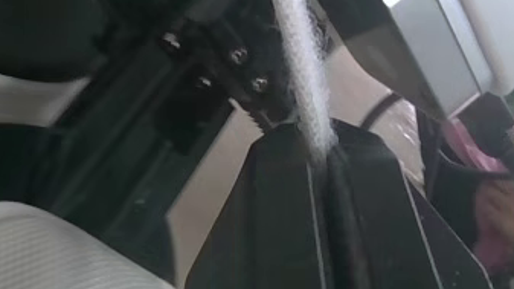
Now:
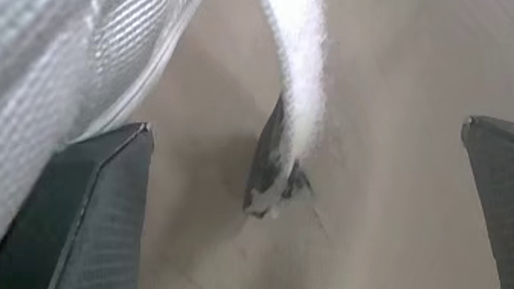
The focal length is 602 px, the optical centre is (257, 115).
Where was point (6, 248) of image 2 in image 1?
on the gripper
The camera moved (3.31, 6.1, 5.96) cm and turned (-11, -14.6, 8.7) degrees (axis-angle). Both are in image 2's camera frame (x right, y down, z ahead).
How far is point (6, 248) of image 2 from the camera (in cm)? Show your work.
Match in image 1: it moves with the camera, so can't triangulate
Depth: about 6.2 cm
